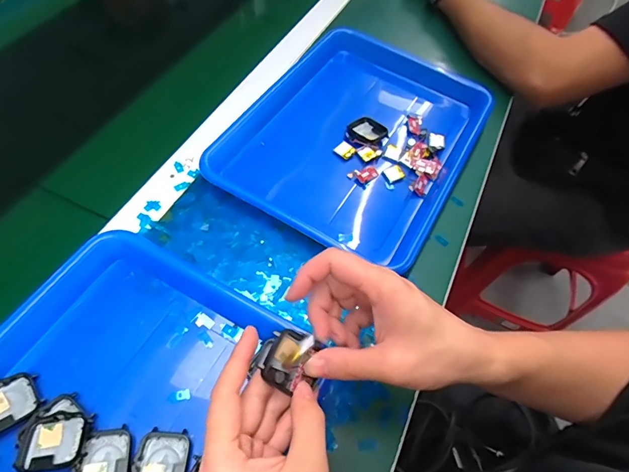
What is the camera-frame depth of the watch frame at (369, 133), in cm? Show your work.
Edge pixels: (345, 131), (388, 131)
Real size across the view ≈ 5.3 cm
Size in the image = 388 - 345 = 43 px
Focal length ≈ 400 px
Distance from the camera = focal length × real size / size in the image = 400 × 5.3 / 43 = 49.3 cm
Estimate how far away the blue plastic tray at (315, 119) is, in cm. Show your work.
Edge pixels: (204, 151), (415, 260)
Real size across the view ≈ 29.6 cm
Size in the image = √((415 - 204)² + (260 - 151)²) = 237 px
Distance from the camera = focal length × real size / size in the image = 400 × 29.6 / 237 = 50.0 cm
